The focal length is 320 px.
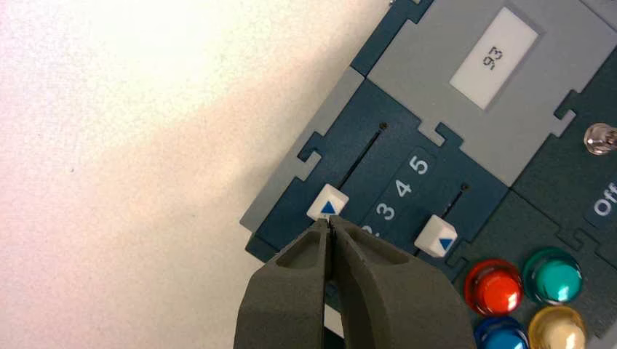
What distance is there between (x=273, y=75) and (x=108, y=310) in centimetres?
23.2

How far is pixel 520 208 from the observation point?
173mm

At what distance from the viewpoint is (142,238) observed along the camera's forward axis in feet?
0.822

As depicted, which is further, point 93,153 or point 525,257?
point 93,153

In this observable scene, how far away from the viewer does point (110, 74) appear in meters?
0.239

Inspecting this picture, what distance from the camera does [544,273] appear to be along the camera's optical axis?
0.169m

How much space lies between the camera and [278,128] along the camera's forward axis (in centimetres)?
24.9

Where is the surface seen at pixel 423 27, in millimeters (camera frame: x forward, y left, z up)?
(163, -61, 78)

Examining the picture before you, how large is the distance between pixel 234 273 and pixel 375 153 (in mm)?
160

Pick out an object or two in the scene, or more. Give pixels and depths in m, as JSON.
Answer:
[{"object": "small display", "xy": [493, 57], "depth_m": 0.167}, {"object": "top slider", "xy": [327, 203], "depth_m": 0.155}]

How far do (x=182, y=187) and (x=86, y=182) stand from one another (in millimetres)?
74

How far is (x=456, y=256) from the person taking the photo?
173mm

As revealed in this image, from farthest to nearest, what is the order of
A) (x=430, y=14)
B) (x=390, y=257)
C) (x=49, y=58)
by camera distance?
1. (x=49, y=58)
2. (x=430, y=14)
3. (x=390, y=257)

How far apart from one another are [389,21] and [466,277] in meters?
0.144

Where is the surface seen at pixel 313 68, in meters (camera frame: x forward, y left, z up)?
(0.247, -0.005, 0.084)

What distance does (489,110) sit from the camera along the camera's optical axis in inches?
6.63

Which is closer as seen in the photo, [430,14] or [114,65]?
[430,14]

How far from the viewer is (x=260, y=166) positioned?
251 mm
